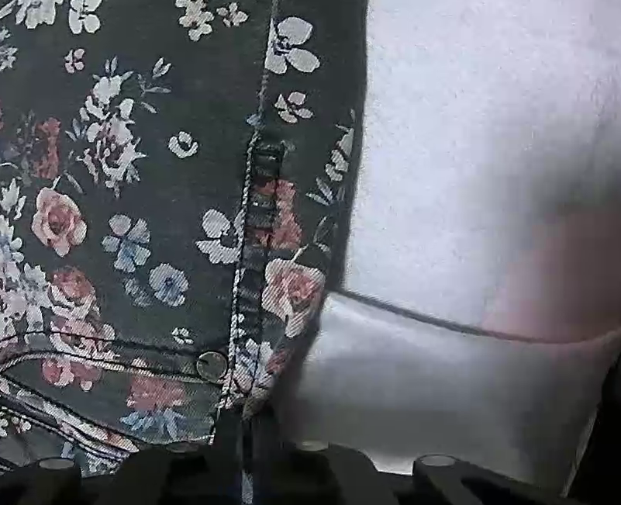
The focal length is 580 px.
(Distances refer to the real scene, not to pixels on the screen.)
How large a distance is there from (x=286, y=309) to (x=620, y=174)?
83 millimetres

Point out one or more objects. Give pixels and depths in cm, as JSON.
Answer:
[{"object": "pale lavender sheet", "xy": [519, 92], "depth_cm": 11.6}]

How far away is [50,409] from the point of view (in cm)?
14.6

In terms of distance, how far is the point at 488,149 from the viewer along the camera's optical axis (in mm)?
119

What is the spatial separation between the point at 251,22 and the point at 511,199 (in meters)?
0.07

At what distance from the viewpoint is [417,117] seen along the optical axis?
0.12 m

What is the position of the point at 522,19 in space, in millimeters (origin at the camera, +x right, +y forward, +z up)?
(47, 114, 51)

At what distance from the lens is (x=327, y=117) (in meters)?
0.13

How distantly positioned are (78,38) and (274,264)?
8.0 centimetres

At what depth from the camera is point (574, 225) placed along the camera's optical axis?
0.12 meters

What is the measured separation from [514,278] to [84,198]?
0.347 ft

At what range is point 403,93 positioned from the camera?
123mm

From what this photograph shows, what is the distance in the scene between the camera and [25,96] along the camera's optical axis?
144 millimetres

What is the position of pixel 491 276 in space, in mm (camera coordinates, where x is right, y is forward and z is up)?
(40, 124, -5)

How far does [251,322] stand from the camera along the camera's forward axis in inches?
5.22
